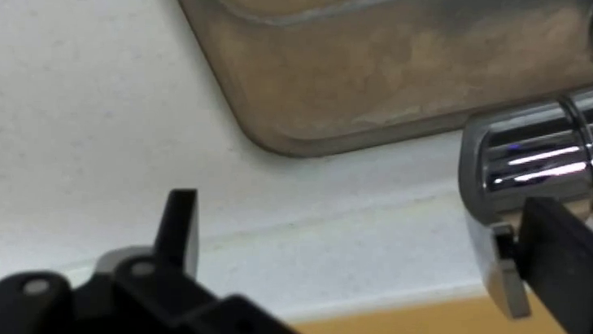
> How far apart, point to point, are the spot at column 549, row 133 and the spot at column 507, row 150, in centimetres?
About 1.5 cm
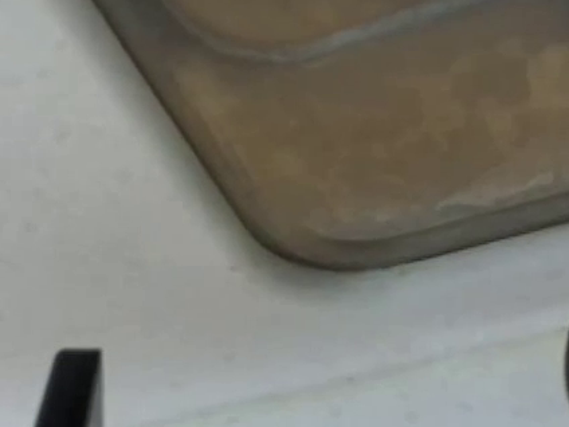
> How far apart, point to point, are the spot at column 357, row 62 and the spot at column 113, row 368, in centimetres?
About 14.2 cm
